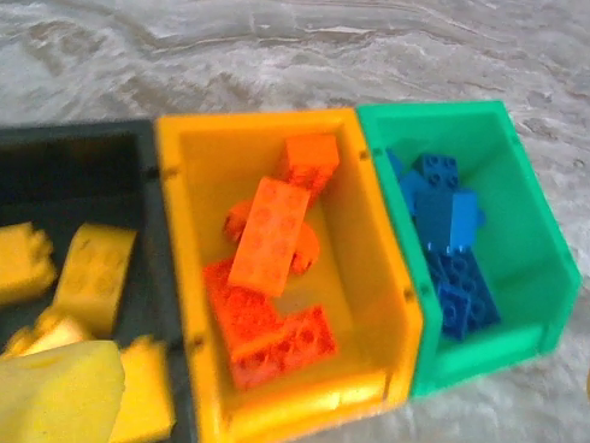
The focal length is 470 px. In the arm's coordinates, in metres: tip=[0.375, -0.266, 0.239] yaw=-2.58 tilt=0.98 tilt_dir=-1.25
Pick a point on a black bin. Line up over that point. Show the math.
Black bin: at (54, 159)
Going straight down, the gripper lands at: (241, 412)
Gap right in the image ≈ -0.112 m
Gap up in the image ≈ 0.118 m
Image right, in the arm's axes = (cos(yaw), sin(yaw)) = (cos(-2.58), sin(-2.58)) = (-0.846, -0.533)
Image up, in the arm's axes = (-sin(yaw), cos(yaw)) = (0.533, -0.846)
Move = gap right * image right + gap up * image up = -0.112 * (-0.846, -0.533) + 0.118 * (0.533, -0.846) = (0.158, -0.040) m
Goal = tip + move = (0.375, -0.266) + (0.158, -0.040) = (0.533, -0.306) m
Length of the move = sqrt(0.158^2 + (-0.040)^2) = 0.163 m
Lined up before moving (within 0.02 m)? 0.163 >= 0.02, so no
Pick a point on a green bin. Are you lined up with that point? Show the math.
Green bin: at (535, 228)
Going straight down, the gripper lands at: (241, 412)
Gap right in the image ≈ 0.184 m
Gap up in the image ≈ 0.117 m
Image right, in the arm's axes = (cos(yaw), sin(yaw)) = (cos(-2.58), sin(-2.58)) = (-0.846, -0.533)
Image up, in the arm's axes = (-sin(yaw), cos(yaw)) = (0.533, -0.846)
Move = gap right * image right + gap up * image up = 0.184 * (-0.846, -0.533) + 0.117 * (0.533, -0.846) = (-0.093, -0.197) m
Goal = tip + move = (0.375, -0.266) + (-0.093, -0.197) = (0.282, -0.463) m
Length of the move = sqrt((-0.093)^2 + (-0.197)^2) = 0.218 m
Lined up (within 0.02 m)? 0.218 >= 0.02, so no
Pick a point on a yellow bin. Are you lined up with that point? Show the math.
Yellow bin: at (378, 250)
Going straight down, the gripper lands at: (241, 412)
Gap right in the image ≈ 0.067 m
Gap up in the image ≈ 0.086 m
Image right, in the arm's axes = (cos(yaw), sin(yaw)) = (cos(-2.58), sin(-2.58)) = (-0.846, -0.533)
Image up, in the arm's axes = (-sin(yaw), cos(yaw)) = (0.533, -0.846)
Move = gap right * image right + gap up * image up = 0.067 * (-0.846, -0.533) + 0.086 * (0.533, -0.846) = (-0.011, -0.108) m
Goal = tip + move = (0.375, -0.266) + (-0.011, -0.108) = (0.364, -0.374) m
Length of the move = sqrt((-0.011)^2 + (-0.108)^2) = 0.109 m
Lined up (within 0.02 m)? 0.109 >= 0.02, so no
